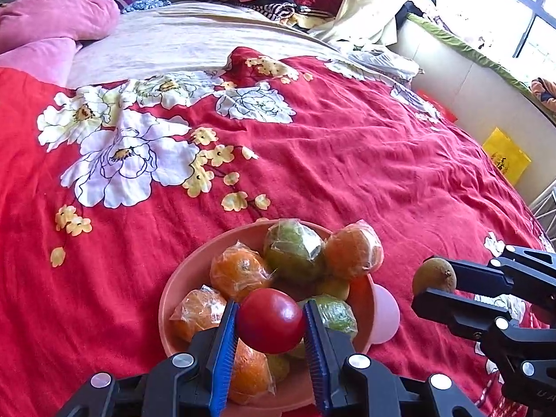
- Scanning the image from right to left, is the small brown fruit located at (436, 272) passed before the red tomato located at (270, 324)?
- yes
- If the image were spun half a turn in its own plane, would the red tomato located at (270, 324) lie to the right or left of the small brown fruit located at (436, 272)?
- right
